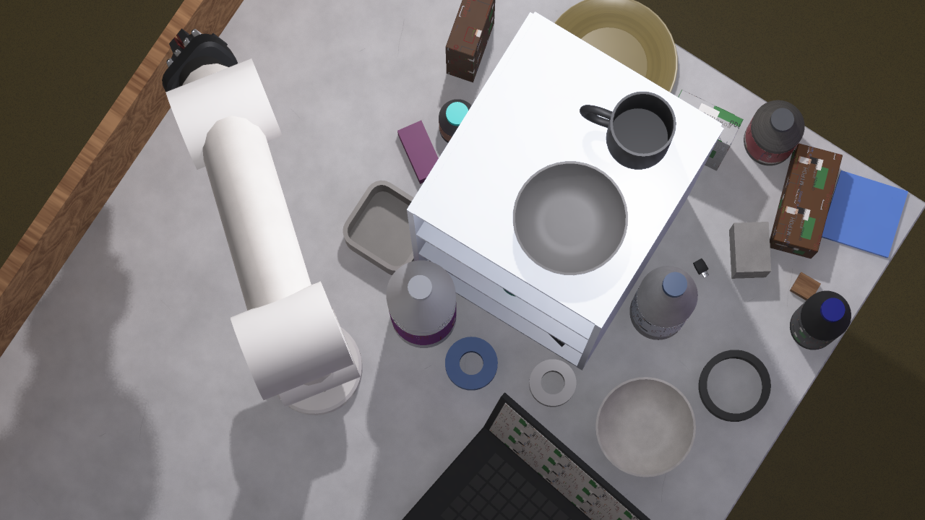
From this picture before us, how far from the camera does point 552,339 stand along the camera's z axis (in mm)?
3574

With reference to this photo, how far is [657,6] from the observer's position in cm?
453.1

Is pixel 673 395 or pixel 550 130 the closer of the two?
pixel 550 130

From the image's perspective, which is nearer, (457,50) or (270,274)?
(270,274)

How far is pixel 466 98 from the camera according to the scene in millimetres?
3627

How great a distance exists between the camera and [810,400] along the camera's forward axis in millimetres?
4440

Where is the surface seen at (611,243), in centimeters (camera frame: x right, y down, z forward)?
(17.0, -1.9, 305.6)

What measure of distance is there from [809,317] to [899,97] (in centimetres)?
116.9

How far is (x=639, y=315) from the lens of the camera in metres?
3.47

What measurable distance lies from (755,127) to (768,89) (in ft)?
3.35

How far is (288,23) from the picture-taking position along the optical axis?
3.64 m

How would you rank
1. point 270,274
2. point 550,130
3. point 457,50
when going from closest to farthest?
point 270,274 → point 550,130 → point 457,50

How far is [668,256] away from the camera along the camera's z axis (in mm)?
3597

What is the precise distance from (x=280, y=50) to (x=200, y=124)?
671 mm

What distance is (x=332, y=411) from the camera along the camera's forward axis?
3.56 metres

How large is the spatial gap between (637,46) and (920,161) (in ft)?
3.35

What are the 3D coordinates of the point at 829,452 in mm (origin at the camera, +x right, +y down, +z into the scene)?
(611, 320, 4429)
